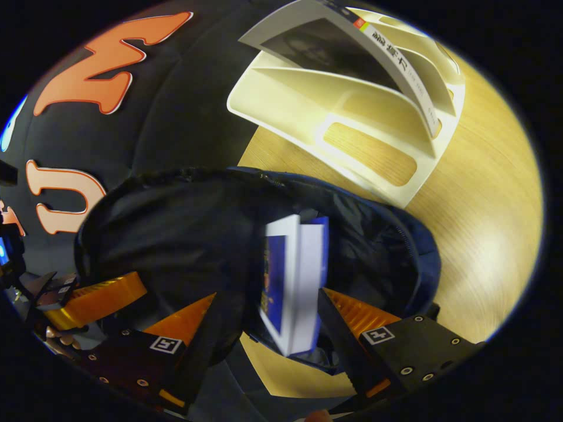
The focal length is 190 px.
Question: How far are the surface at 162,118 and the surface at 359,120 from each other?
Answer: 0.394 meters.

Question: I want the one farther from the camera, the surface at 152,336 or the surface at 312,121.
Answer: The surface at 312,121.

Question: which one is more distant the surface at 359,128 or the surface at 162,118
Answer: The surface at 162,118.

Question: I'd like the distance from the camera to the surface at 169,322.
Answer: 0.077 meters.

